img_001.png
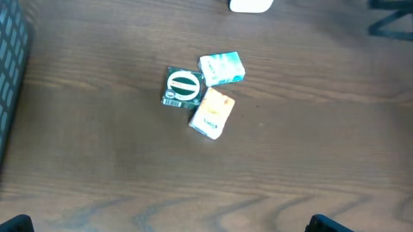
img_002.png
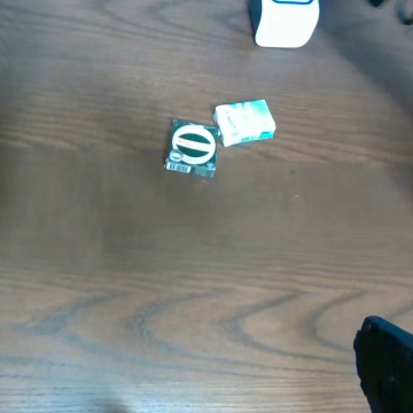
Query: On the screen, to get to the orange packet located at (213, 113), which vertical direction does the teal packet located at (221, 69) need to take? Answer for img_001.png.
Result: Down.
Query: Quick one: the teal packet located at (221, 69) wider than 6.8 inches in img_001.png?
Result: No.
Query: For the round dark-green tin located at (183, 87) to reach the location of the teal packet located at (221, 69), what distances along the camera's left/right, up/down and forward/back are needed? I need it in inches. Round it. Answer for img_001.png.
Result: 3 inches right, 1 inch up, 1 inch forward.
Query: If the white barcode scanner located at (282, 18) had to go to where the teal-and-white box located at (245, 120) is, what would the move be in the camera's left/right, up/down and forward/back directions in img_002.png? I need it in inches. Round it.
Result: 3 inches left, 6 inches down, 2 inches back.
